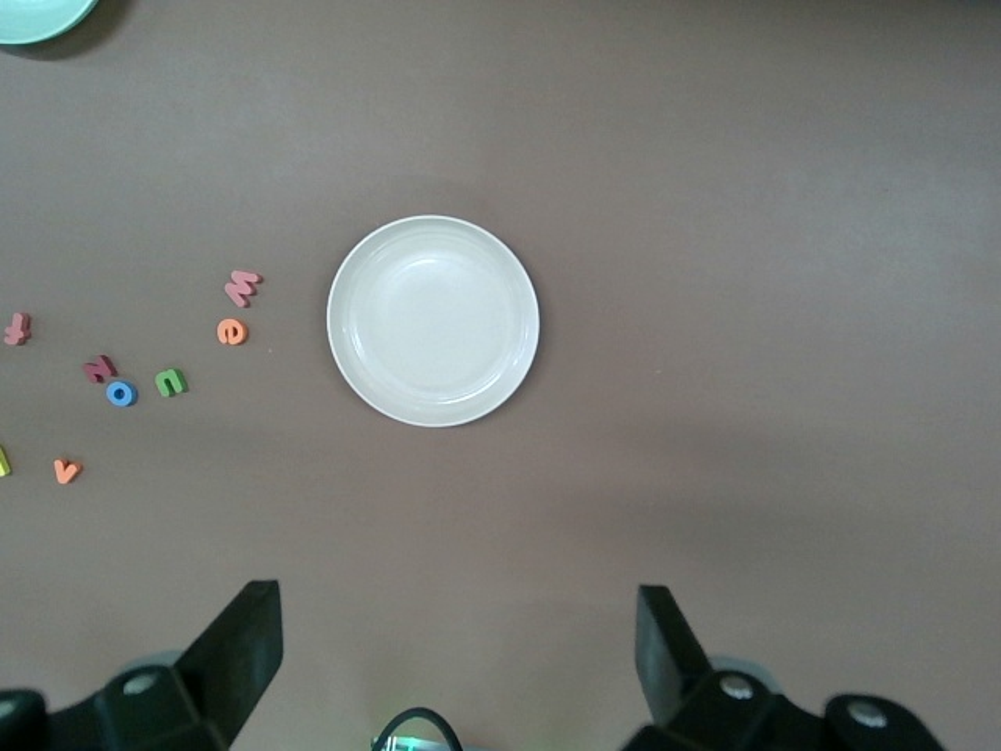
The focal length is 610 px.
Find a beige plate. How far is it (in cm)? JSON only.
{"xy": [434, 319], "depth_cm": 58.7}
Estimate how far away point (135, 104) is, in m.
0.553
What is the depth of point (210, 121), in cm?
55.6
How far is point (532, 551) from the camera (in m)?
0.639
